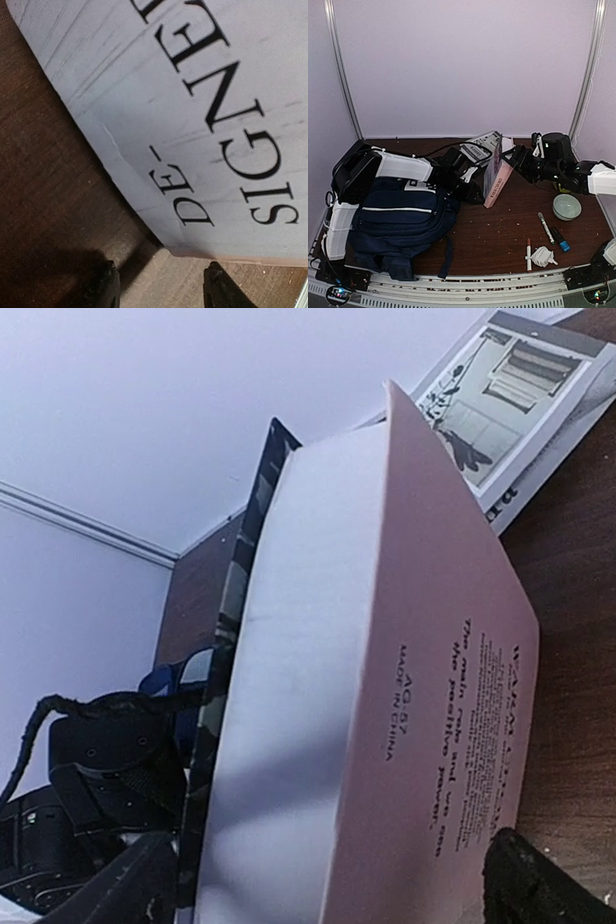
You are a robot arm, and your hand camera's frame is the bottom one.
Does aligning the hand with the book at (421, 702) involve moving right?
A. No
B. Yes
B. Yes

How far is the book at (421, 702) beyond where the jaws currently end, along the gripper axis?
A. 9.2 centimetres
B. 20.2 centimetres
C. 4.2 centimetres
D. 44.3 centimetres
C. 4.2 centimetres

